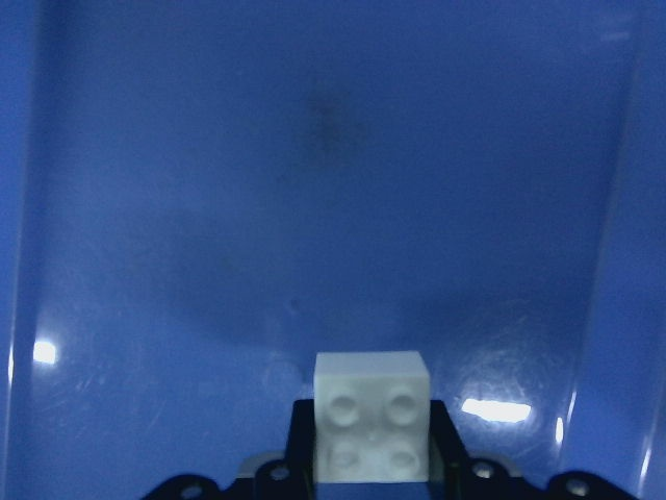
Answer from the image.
Which one is closer up, pixel (409, 453) or pixel (402, 291)?
pixel (409, 453)
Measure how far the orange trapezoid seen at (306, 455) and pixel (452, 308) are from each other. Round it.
I don't see any orange trapezoid in this image.
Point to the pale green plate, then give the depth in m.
I'd need a view that shows the pale green plate, and this one doesn't.
